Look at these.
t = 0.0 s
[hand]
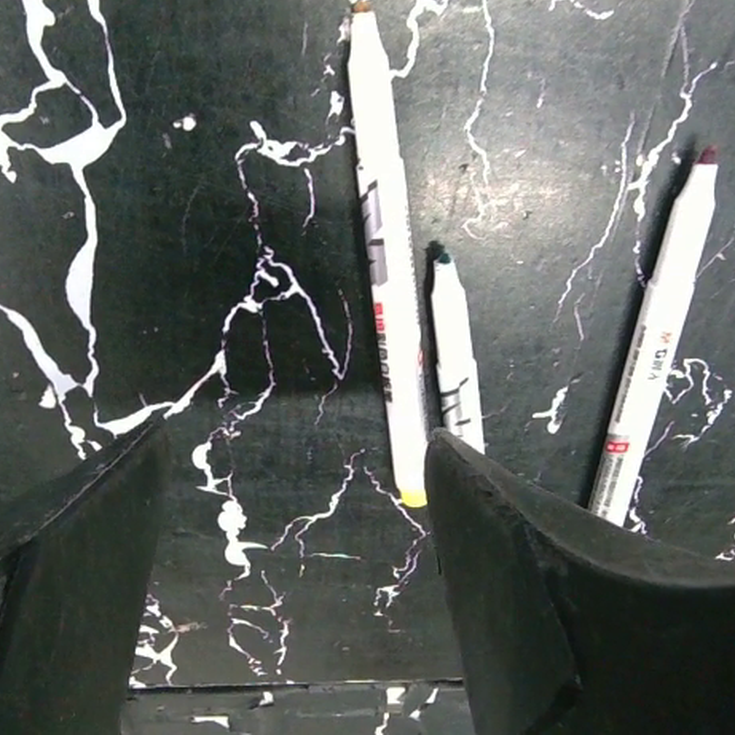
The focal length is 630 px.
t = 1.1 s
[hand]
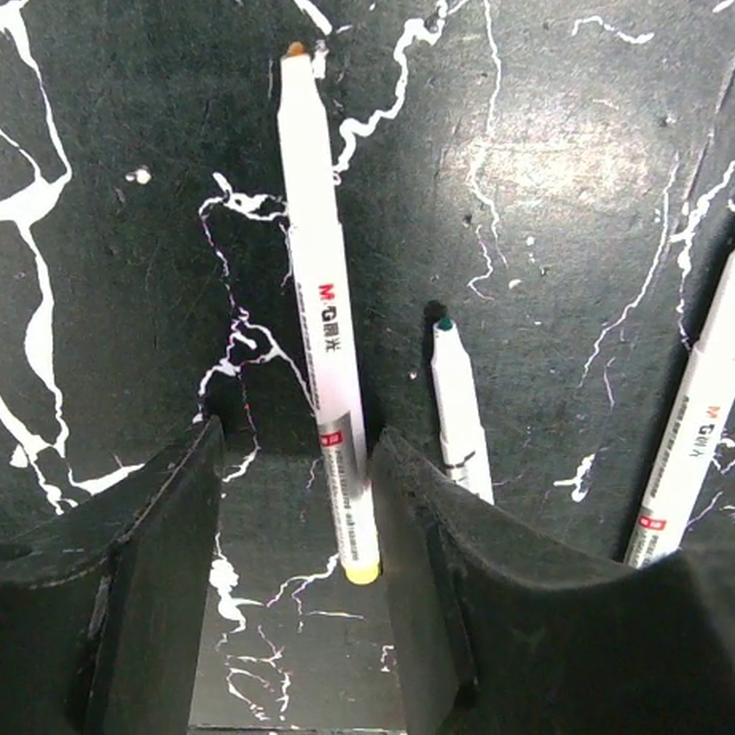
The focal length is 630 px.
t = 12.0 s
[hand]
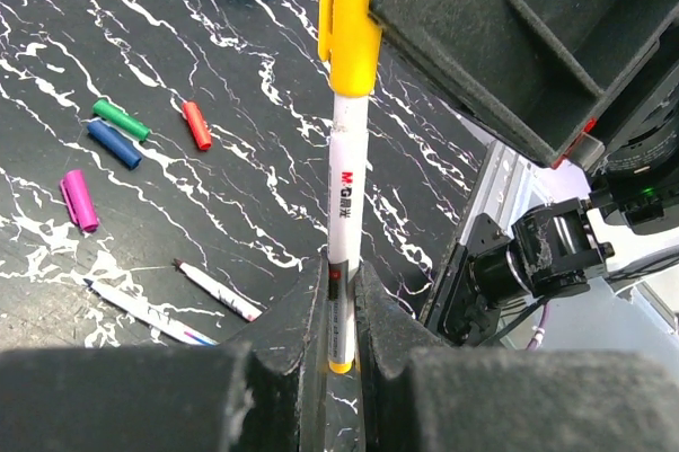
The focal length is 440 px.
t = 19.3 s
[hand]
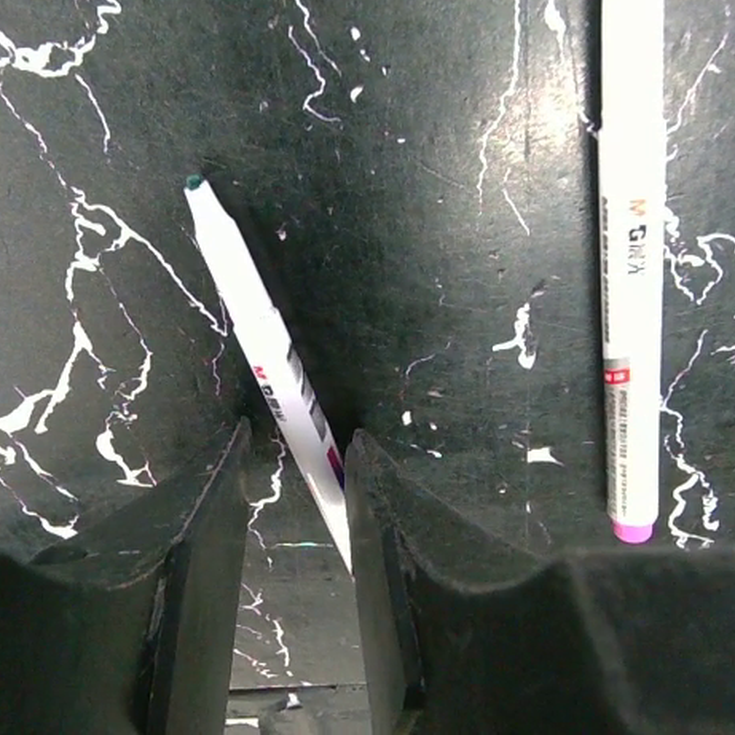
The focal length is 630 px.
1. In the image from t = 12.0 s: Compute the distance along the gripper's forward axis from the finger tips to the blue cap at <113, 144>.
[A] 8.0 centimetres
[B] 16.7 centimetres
B
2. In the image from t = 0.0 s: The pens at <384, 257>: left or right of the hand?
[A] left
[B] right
B
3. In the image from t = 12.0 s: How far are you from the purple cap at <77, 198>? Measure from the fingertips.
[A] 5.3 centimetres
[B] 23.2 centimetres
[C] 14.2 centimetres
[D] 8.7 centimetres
B
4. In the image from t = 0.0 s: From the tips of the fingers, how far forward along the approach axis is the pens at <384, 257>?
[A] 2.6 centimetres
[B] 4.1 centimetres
A
